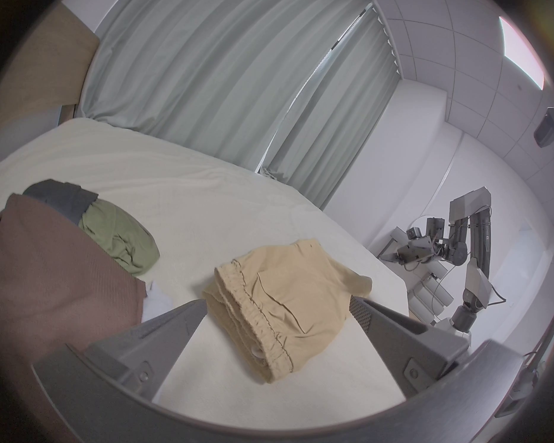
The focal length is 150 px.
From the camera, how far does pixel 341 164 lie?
6.430ft

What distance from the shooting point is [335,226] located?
1.164 meters

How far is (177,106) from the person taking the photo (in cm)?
72.4

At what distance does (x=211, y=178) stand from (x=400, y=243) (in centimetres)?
242.6

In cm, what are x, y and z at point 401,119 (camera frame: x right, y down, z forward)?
(182.7, -150.5, 160.1)

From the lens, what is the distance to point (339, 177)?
204.0cm

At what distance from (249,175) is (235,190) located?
0.483 metres

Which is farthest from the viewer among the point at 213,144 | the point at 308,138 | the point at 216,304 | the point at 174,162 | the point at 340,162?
the point at 340,162

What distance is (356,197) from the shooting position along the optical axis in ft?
6.764

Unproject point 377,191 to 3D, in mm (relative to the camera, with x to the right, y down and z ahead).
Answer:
(1405, -418, 1914)

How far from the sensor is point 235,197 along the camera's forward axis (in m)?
0.568

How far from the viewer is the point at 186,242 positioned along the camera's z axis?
25.7 cm

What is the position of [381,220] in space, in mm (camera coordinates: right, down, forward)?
(1482, -19, 1929)

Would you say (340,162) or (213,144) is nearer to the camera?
(213,144)

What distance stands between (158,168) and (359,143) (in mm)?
2310

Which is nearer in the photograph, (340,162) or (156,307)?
(156,307)

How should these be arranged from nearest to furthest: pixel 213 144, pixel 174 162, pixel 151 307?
pixel 151 307 → pixel 174 162 → pixel 213 144

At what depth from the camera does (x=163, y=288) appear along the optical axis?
0.167 meters

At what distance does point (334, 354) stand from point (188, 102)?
1.301 metres

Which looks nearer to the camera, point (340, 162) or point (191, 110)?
point (191, 110)

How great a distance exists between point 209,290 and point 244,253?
0.486 feet

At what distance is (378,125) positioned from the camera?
1.808 m

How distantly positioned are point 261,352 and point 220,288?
3.70 inches
